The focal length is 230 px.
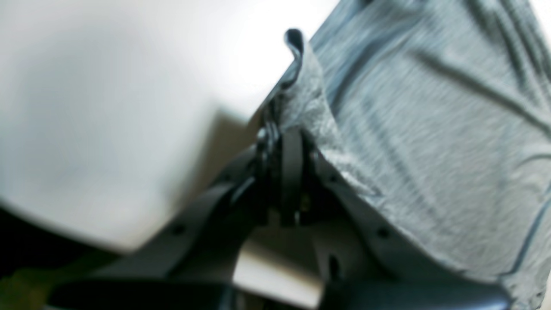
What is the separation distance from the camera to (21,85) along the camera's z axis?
119 millimetres

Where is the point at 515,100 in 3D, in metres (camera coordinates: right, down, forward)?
(0.302, -0.073, 0.294)

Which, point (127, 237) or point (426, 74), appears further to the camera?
point (426, 74)

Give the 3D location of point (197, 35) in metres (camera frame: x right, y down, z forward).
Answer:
(-0.053, -0.078, 0.150)

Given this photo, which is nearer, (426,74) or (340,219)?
(340,219)

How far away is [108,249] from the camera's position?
0.455 feet

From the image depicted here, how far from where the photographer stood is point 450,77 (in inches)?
9.62

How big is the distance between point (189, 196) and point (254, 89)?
0.280ft

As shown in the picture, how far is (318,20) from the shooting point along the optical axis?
18.1 centimetres

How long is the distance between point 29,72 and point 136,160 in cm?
6.7

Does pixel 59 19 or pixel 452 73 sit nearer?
pixel 59 19

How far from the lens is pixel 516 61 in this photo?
292mm

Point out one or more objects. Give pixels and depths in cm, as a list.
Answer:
- table (107,107): 13.4 cm
- t-shirt (431,129): 23.9 cm

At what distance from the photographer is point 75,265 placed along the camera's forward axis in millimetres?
133

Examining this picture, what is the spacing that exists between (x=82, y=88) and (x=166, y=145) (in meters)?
0.05

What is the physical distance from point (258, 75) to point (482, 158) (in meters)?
0.28

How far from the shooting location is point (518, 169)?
30.6 centimetres

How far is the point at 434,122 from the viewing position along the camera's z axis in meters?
0.24
